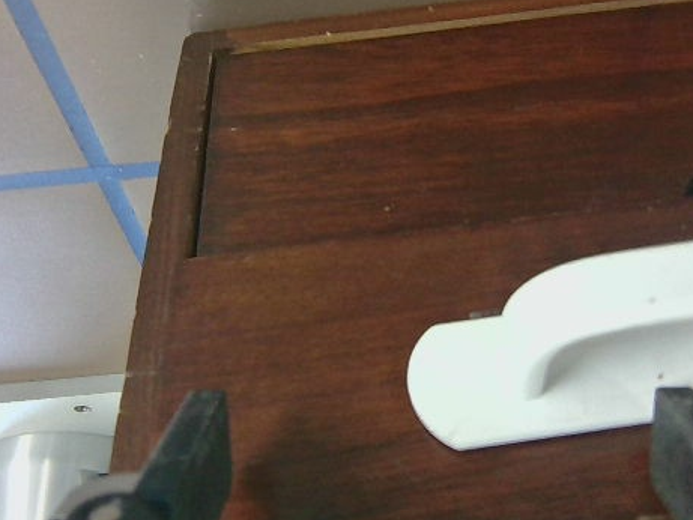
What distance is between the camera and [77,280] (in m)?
0.40

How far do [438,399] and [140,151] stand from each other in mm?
215

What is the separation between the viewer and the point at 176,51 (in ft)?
0.92

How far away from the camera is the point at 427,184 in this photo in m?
0.21

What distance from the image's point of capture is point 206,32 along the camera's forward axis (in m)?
0.27

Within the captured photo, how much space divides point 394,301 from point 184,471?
78 mm

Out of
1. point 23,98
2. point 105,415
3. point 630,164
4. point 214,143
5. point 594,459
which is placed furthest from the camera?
point 105,415

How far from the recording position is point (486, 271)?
0.603 feet

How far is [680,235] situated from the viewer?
0.591ft

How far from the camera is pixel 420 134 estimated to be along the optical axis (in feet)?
0.74

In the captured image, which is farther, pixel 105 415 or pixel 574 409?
pixel 105 415

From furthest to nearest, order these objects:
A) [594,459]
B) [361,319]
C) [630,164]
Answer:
[630,164] > [361,319] > [594,459]

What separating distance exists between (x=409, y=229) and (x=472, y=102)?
58mm

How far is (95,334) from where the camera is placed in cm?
44.8

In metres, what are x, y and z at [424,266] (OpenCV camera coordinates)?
(0.021, 0.002, 0.188)

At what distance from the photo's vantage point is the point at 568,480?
15.1 cm

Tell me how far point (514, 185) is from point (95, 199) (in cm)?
22.1

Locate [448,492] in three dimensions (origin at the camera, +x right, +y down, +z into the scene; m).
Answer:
(0.022, 0.049, 0.152)

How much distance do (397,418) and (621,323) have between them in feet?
0.18

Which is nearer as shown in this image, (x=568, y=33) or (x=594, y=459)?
(x=594, y=459)

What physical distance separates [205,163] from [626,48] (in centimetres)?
15.2

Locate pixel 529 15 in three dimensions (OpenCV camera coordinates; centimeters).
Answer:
(6.9, -9.2, 25.5)

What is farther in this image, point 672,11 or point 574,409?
point 672,11
